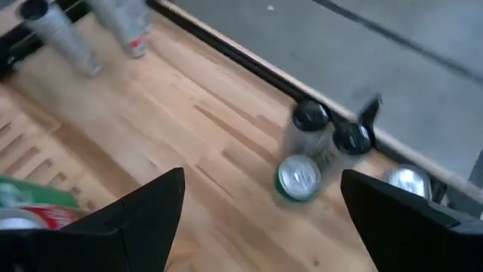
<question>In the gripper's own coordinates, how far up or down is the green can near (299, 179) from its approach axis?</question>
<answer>4.1 in down.</answer>
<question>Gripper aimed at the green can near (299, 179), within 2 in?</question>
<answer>No.</answer>
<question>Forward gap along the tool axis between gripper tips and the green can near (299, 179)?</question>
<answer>6.9 in.</answer>
